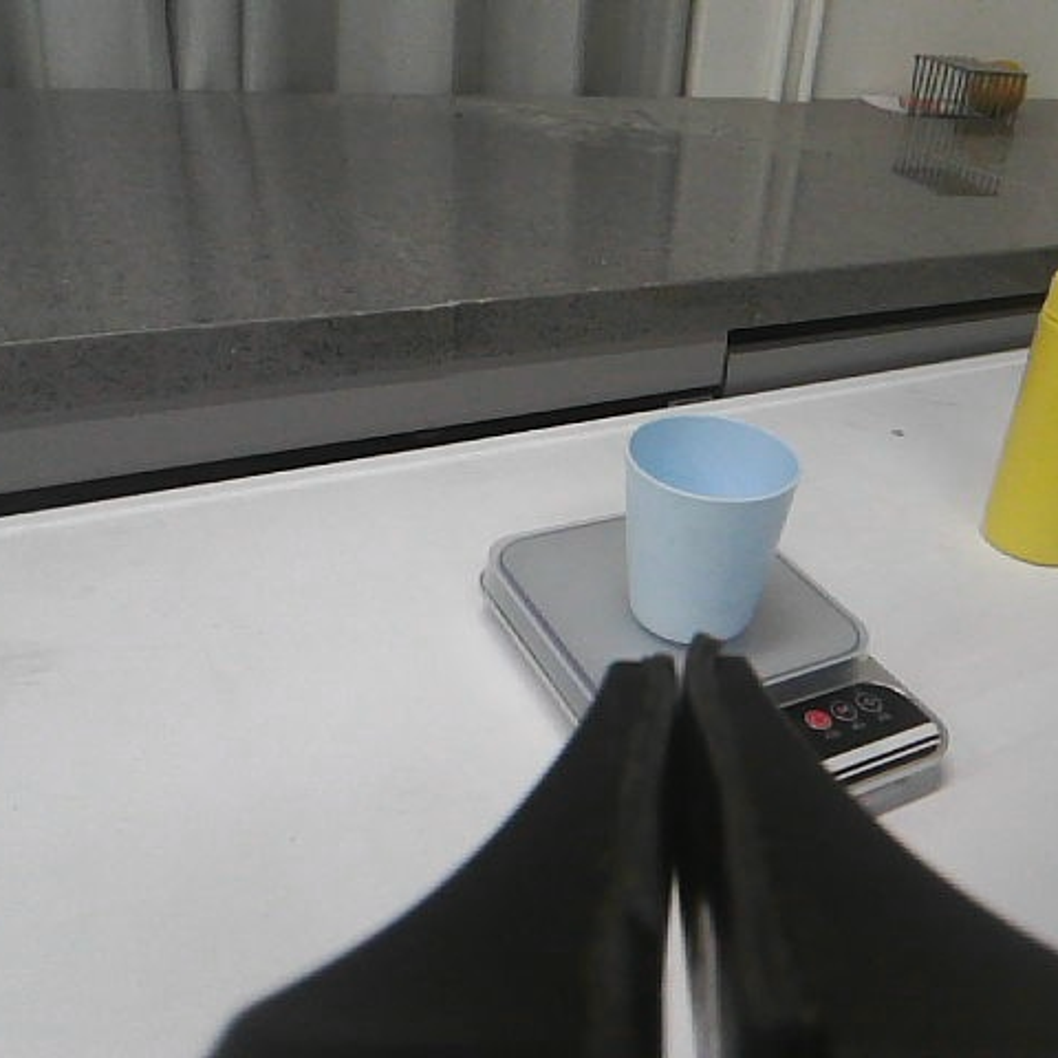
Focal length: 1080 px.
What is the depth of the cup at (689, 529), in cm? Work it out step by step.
True size: about 6.5 cm
Opposite edges: (627, 529), (781, 529)
Size in the image = 781 - 627 = 154 px
Depth = focal length * true size / size in the image = 1080 * 6.5 / 154 = 45.6 cm
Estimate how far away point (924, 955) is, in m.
0.065
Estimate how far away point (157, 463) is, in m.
0.600
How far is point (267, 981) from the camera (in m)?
0.352
